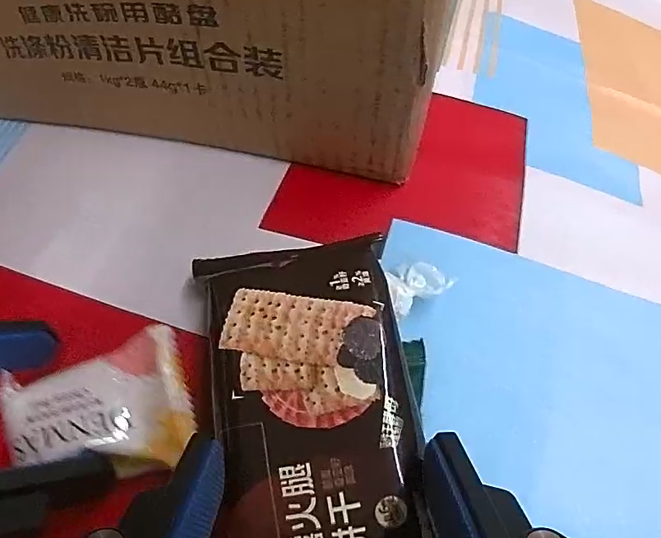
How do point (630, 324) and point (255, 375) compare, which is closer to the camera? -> point (255, 375)
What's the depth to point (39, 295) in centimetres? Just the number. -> 17.2
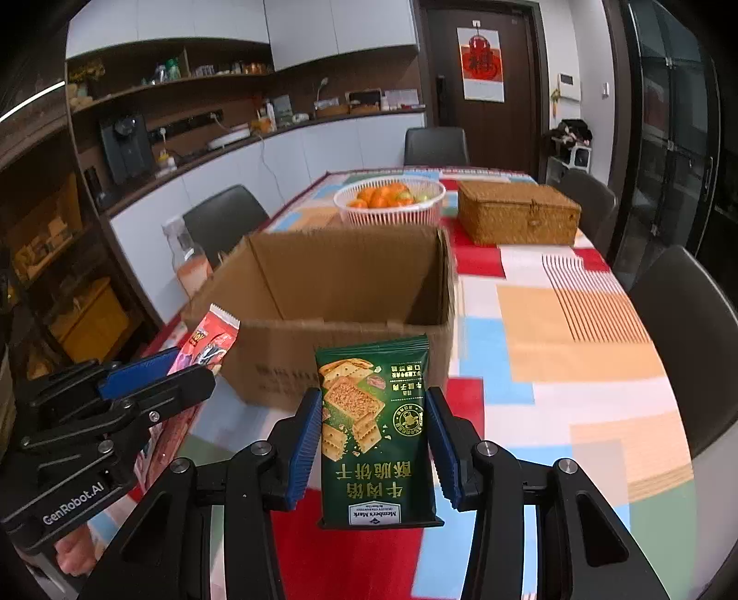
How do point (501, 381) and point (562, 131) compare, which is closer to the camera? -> point (501, 381)
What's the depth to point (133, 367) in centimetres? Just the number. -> 11.4
